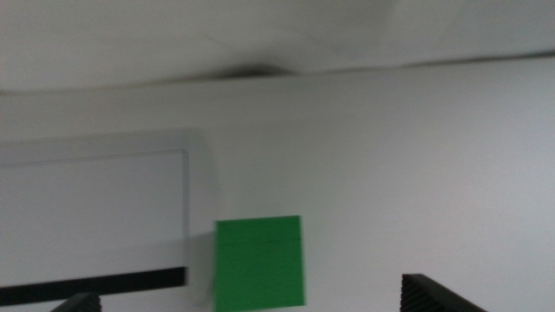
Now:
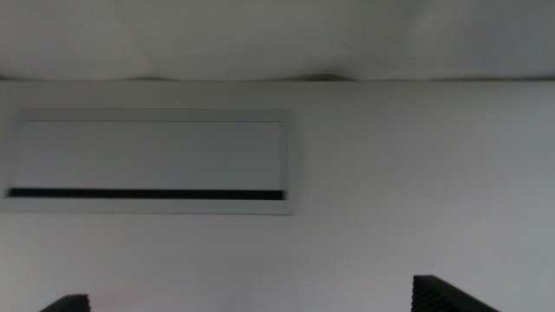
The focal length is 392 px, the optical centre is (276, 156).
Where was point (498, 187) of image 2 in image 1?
[510, 255]
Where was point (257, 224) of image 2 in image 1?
out of view
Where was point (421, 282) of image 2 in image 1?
on the gripper
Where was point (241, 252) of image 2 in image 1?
out of view
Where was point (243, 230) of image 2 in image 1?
out of view
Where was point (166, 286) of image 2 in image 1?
out of view
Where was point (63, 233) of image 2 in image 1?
out of view
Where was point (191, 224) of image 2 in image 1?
out of view
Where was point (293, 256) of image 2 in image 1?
out of view
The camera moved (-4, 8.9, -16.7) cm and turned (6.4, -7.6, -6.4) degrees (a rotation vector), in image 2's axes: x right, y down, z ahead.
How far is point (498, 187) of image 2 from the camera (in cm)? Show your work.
Match in image 1: (510, 255)
Lens distortion: small
Corrected for the turn = (510, 255) rotated by (-6.4, 7.6, 6.4) degrees = (582, 348)
Parallax in y = 348 - 187 = 161 px
Pixels from centre = 348 - 156 = 192 px
Depth = (focal length · move down - pixels from centre · move ahead) / parallax = (392 · 8.9 - 192 · (-16.7)) / 161 = (3488.8 - (-3206.4)) / 161 = 6695.2 / 161 = 41.6 cm
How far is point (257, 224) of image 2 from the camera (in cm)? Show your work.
Match in image 1: out of view, so can't triangulate
Depth ≈ 42.0 cm
